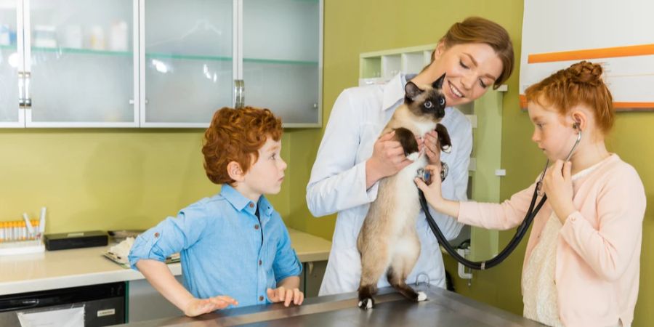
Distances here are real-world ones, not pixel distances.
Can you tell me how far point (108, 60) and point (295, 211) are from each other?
4.10 feet

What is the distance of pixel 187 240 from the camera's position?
1540 mm

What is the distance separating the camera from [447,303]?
5.11 feet

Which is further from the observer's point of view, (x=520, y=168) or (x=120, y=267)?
(x=120, y=267)

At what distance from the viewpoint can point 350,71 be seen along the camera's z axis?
117 inches

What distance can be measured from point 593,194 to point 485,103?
2.68 ft

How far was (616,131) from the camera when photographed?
175 centimetres

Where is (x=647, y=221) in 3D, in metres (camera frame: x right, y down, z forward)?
(0.82, 0.15, 1.68)

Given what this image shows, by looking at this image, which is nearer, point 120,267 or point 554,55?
point 554,55

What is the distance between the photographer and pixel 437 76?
164 centimetres

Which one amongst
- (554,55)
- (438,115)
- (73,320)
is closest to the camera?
(438,115)

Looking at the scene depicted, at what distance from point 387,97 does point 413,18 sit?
94 centimetres

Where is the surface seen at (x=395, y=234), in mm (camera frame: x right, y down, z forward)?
(165, 170, 1583)

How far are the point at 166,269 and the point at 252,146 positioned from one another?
0.35 m

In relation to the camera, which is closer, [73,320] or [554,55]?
[554,55]

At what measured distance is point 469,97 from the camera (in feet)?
5.41

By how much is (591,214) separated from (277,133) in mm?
749

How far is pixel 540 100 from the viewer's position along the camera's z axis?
4.87 ft

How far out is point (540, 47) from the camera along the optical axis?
195 cm

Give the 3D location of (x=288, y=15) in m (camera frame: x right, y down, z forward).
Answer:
(-0.18, -0.70, 3.14)

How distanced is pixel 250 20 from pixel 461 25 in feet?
5.18

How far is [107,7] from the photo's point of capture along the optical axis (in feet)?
9.10

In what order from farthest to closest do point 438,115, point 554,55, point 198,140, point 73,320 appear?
point 198,140 > point 73,320 > point 554,55 > point 438,115
